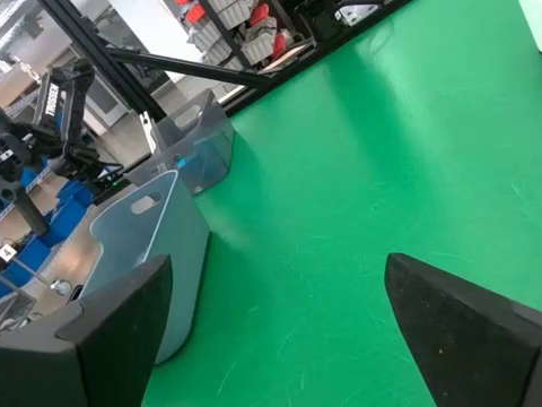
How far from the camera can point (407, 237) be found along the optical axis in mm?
258

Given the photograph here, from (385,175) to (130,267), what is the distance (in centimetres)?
31.5

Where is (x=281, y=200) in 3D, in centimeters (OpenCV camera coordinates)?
(1.0, -0.3, 38.6)

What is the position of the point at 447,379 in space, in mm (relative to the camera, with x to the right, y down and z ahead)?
(38, 38, 82)

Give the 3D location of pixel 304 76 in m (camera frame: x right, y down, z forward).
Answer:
(0.055, -0.217, 0.633)

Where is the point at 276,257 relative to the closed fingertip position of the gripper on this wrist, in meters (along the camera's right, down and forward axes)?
(0.002, 0.028, 0.214)

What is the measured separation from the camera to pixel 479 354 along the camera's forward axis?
7.2 centimetres

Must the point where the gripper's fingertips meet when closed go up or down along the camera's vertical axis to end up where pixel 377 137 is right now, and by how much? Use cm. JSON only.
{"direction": "up", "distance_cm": 8.4}

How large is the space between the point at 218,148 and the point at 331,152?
17.3 centimetres

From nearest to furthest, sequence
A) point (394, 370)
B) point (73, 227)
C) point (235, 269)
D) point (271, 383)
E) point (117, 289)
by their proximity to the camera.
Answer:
1. point (117, 289)
2. point (394, 370)
3. point (271, 383)
4. point (235, 269)
5. point (73, 227)

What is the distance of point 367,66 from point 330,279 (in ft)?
1.15

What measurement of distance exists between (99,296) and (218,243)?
0.33m

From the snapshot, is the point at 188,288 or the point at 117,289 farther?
the point at 188,288

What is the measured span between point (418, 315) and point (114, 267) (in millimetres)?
403

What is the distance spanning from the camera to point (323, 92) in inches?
20.97

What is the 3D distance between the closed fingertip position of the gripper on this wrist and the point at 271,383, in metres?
0.16

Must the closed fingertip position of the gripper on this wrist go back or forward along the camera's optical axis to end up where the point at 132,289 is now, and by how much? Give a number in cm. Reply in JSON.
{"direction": "back", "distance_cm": 3.3}

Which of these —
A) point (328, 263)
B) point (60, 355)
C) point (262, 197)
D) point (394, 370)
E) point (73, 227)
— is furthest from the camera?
point (73, 227)

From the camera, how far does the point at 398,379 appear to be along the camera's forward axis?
7.63 inches

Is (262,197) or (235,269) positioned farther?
(262,197)

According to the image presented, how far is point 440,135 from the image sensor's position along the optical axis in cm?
31.7

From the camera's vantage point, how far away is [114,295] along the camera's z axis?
7.4 cm

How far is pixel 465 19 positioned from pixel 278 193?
297mm

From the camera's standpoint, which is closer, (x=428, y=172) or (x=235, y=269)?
(x=428, y=172)

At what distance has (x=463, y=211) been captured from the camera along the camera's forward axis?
24.8 cm

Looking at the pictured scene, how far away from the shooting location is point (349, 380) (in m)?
0.21

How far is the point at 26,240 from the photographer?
302.6 centimetres
